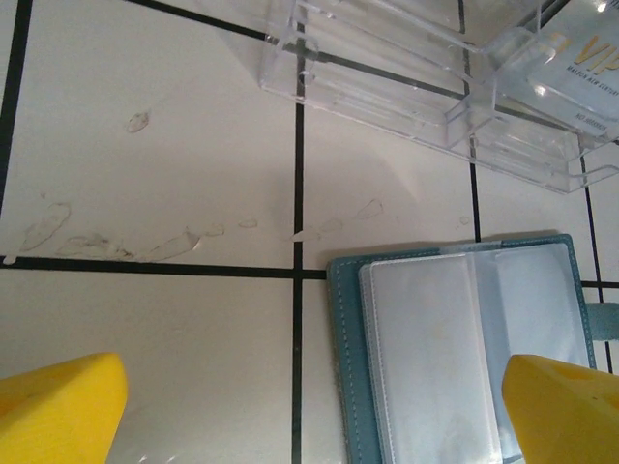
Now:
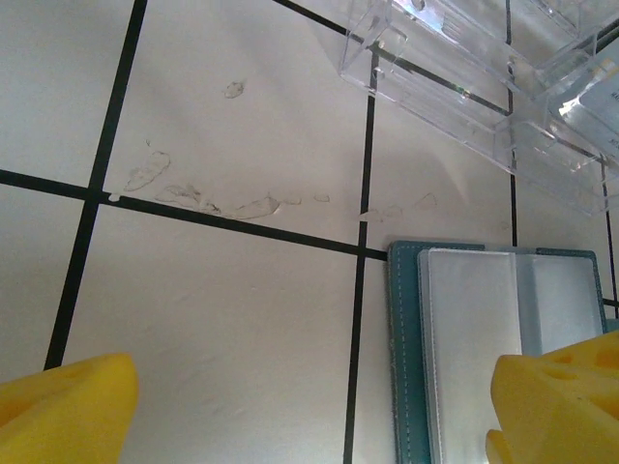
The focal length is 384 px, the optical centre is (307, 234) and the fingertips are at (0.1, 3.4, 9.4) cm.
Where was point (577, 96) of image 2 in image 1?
[530, 74]
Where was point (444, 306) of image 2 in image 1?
[392, 322]
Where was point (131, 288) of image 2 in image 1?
[38, 351]
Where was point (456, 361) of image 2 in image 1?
[409, 377]
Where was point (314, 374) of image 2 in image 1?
[252, 408]
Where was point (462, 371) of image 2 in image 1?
[416, 387]
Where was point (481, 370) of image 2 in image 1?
[438, 383]
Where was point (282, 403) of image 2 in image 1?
[217, 444]
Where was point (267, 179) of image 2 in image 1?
[183, 213]
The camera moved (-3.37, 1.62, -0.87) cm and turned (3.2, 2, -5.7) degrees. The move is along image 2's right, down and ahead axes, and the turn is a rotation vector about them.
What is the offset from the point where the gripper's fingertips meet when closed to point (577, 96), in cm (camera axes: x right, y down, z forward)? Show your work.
In image 1: (530, 74)
Lens distortion: small
With the camera's turn undone = (530, 74) rotated by (-3.2, -2, 5.7) degrees = (521, 123)
Shift in x = 521 − 577 = -56 px
Pixels from centre = 521 − 307 = 214 px
Depth = (focal length × move right − pixels from centre × move ahead) / shift = (384 × (-3.37) − 214 × (-0.87)) / (-56) = (-1294.08 − (-186.18)) / (-56) = -1107.9 / (-56) = 19.8 cm
Right of the camera ≈ 14.1 cm
Down from the camera ≈ -7.3 cm
Offset = (right, down, depth) − fingertips = (14.1, -7.3, 19.8) − (0.1, 3.4, 9.4) = (14.0, -10.7, 10.4) cm
Would the fingertips close on that exact spot? no
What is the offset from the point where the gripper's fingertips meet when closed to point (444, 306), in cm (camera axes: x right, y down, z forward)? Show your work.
In image 1: (392, 322)
Lens distortion: small
With the camera's turn undone = (392, 322) rotated by (-3.2, -2, 5.7) degrees = (369, 352)
Shift in x = 369 − 444 = -75 px
Pixels from centre = 369 − 307 = 62 px
Depth = (focal length × move right − pixels from centre × move ahead) / shift = (384 × (-3.37) − 62 × (-0.87)) / (-75) = (-1294.08 − (-53.94)) / (-75) = -1240.14 / (-75) = 16.5 cm
Right of the camera = (x − centre x) × depth / focal length = (444 − 307) × 16.5 / 384 = 5.9 cm
Down from the camera = (y − centre y) × depth / focal length = (306 − 234) × 16.5 / 384 = 3.1 cm
Offset = (right, down, depth) − fingertips = (5.9, 3.1, 16.5) − (0.1, 3.4, 9.4) = (5.8, -0.3, 7.1) cm
Would the fingertips close on that exact spot? no
